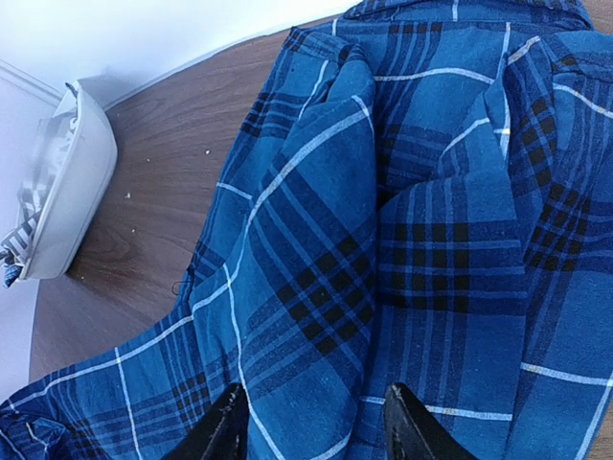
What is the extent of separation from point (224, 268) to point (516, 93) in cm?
18.4

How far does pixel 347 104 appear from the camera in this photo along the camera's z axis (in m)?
0.15

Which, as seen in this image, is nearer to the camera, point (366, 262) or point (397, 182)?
point (366, 262)

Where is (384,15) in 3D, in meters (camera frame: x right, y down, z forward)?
(0.050, -0.143, 0.184)

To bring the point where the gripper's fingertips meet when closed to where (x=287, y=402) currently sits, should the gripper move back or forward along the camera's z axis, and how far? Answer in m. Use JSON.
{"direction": "forward", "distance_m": 0.032}

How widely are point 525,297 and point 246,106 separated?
249mm

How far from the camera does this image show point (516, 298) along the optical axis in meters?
0.11

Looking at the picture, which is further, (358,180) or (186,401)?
(186,401)

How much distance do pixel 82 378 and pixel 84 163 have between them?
0.25 metres

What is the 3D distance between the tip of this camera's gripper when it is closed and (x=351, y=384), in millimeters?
36

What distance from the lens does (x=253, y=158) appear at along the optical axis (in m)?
0.22

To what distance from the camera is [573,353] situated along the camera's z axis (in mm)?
95

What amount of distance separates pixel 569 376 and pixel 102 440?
1.018 feet

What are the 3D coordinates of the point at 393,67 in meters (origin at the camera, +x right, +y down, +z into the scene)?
(0.051, -0.100, 0.181)

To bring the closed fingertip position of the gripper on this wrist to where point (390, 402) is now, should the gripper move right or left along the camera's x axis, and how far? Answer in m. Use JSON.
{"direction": "right", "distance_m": 0.023}

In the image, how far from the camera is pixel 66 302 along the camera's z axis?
0.38 metres

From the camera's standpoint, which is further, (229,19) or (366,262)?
(229,19)

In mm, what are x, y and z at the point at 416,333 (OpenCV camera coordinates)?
(46, 45, 131)

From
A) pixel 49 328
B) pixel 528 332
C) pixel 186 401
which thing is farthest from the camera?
pixel 49 328

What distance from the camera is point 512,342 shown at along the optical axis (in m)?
0.11

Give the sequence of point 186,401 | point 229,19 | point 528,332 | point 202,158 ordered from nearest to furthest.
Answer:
point 528,332 → point 186,401 → point 202,158 → point 229,19

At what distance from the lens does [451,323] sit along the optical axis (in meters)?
0.12

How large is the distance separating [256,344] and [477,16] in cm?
21.0

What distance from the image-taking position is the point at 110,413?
19.2 centimetres

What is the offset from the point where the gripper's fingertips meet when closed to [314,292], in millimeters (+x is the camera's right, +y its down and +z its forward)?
(0, -28, 39)

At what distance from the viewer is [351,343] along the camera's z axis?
127mm

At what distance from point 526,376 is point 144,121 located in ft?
1.51
